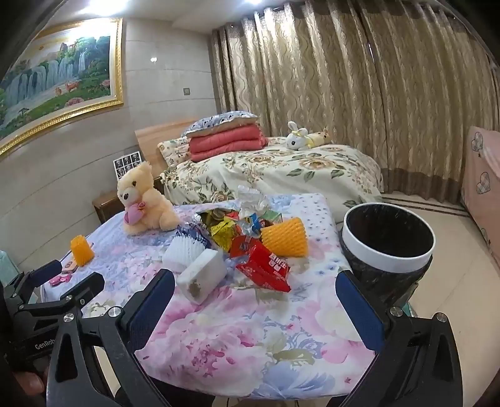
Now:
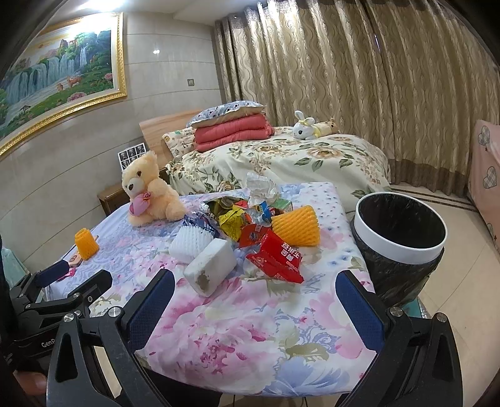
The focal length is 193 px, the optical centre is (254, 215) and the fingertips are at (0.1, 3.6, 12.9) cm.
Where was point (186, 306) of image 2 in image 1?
[179, 313]
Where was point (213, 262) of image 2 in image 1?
[205, 271]
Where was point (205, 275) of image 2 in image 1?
[196, 283]
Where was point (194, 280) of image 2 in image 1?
[186, 289]
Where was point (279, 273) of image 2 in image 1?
[267, 282]
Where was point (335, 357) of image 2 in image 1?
[320, 362]
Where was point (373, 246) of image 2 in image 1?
[360, 256]
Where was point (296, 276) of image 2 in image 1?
[283, 285]
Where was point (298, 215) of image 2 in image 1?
[286, 227]
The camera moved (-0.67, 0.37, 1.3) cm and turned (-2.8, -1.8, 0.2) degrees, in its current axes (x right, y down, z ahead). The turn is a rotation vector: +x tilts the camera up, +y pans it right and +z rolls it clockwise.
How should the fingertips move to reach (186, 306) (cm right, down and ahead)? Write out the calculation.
Same point in image 1: (179, 313)
Lens distortion: too large to triangulate
Estimated depth ≈ 24.2 cm
Right of the camera ≈ -9.7 cm
Down from the camera ≈ 13.0 cm
From the fingertips = (right, down, depth) - fingertips = (-9.7, 13.0, 24.2) - (0.1, 3.6, 12.9) = (-9.8, 9.4, 11.3) cm
If I closed now, would that point be between the fingertips? no
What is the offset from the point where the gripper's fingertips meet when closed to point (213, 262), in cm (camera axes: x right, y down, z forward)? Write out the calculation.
Same point in image 1: (205, 271)
Lens distortion: small
Corrected for the turn = (205, 271) rotated by (2.8, 1.8, -0.2) degrees = (212, 261)
Shift in x = 212 - 213 = -1 px, too small to triangulate
Estimated depth ≈ 25.5 cm
Right of the camera ≈ -5.5 cm
Down from the camera ≈ 6.5 cm
From the fingertips = (right, down, depth) - fingertips = (-5.5, 6.5, 25.5) - (0.1, 3.6, 12.9) = (-5.6, 2.9, 12.6) cm
If I closed now, would that point be between the fingertips? no
